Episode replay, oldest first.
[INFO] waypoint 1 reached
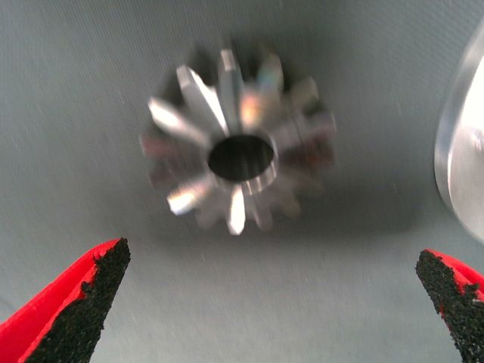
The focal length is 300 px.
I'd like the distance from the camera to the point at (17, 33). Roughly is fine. 7 cm
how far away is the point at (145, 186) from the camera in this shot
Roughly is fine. 9 cm
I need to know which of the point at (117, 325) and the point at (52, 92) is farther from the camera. the point at (117, 325)
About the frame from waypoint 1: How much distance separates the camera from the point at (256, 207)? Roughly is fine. 7 cm
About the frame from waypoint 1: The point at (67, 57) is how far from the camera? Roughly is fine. 7 cm
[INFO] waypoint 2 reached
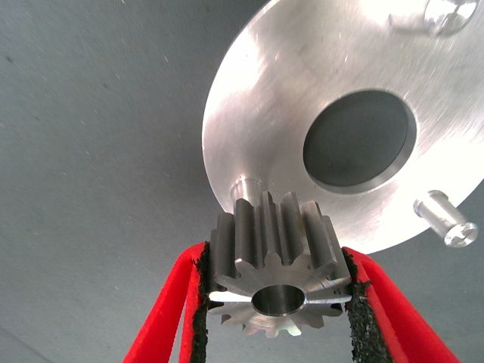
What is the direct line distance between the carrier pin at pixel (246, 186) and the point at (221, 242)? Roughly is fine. 5 cm
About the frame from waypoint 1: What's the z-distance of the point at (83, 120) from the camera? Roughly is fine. 8 cm
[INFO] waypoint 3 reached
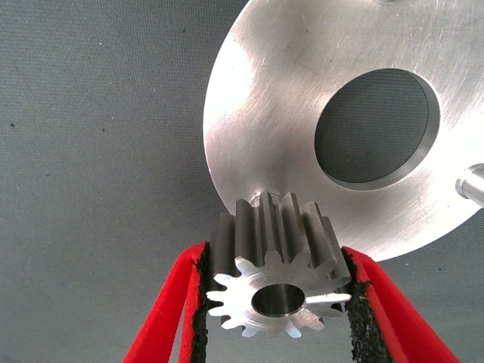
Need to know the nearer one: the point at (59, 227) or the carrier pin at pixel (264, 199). the carrier pin at pixel (264, 199)
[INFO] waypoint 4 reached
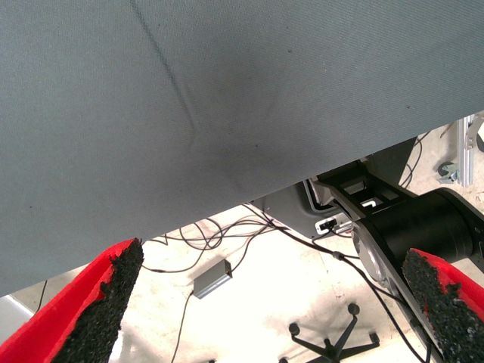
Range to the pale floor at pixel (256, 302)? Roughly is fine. 166 cm
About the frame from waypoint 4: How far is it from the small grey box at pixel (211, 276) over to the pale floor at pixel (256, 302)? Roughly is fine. 38 cm
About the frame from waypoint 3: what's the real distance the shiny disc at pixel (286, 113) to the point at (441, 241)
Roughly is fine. 11 cm
